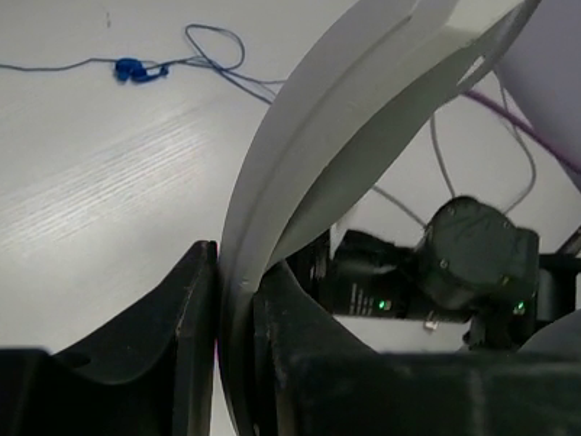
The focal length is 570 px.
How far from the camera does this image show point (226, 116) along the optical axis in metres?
0.612

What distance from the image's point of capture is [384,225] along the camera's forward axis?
65.9 centimetres

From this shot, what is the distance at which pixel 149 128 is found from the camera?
57.2 cm

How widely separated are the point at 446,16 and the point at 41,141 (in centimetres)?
50.6

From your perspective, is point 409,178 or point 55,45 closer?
point 55,45

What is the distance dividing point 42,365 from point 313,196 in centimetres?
8.5

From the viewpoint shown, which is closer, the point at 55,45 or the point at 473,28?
the point at 473,28

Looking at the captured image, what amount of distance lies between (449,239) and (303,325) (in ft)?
0.954

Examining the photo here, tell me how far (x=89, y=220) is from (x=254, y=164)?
1.468 feet

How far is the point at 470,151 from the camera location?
746 mm

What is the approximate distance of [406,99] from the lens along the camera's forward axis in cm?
11.4

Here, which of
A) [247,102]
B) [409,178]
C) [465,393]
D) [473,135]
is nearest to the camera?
[465,393]

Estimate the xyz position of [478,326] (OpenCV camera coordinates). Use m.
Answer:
(0.135, 0.078, 0.420)

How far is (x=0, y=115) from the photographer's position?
0.512 meters

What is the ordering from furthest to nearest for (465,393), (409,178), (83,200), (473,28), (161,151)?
(409,178)
(161,151)
(83,200)
(473,28)
(465,393)

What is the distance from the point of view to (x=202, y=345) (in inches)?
3.60

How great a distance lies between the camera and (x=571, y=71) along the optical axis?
0.746 m

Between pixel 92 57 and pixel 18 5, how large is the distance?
0.293 ft

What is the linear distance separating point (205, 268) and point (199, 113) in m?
0.504

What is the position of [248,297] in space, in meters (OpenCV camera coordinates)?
(-0.008, 0.015, 0.111)

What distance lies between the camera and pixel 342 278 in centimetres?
41.2

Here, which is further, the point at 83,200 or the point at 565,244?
the point at 565,244

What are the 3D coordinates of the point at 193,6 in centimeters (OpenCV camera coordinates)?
(-11.1, -24.3, 63.4)
